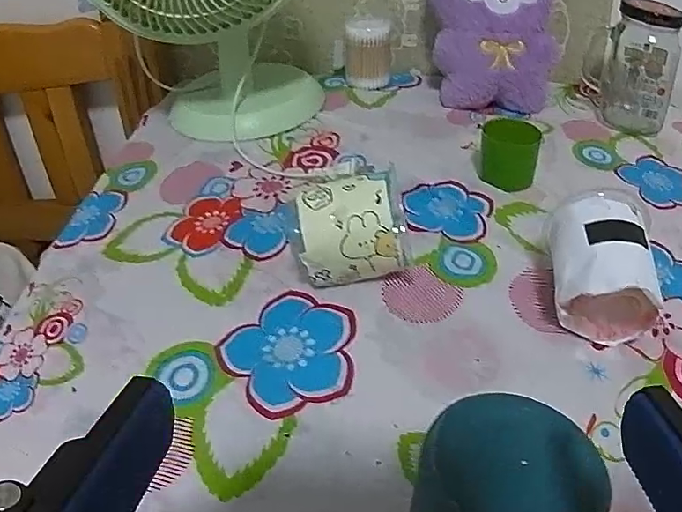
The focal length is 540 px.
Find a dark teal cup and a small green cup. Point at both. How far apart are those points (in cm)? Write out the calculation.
Dark teal cup: at (507, 502), depth ~ 13.8 cm
Small green cup: at (510, 154), depth ~ 43.7 cm
Difference across the image ~ 15.2 cm
Depth difference = 43.7 - 13.8 = 29.9 cm
Straight-line distance = sqrt(difference across the image**2 + depth difference**2) = sqrt(15.2**2 + 29.9**2) = 33.5 cm
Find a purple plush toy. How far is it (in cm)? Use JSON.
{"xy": [498, 13], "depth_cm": 52.6}
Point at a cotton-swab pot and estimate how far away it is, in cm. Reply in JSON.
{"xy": [372, 51], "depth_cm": 59.9}
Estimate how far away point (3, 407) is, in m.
0.262
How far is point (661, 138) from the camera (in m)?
0.550
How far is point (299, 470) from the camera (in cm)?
25.4
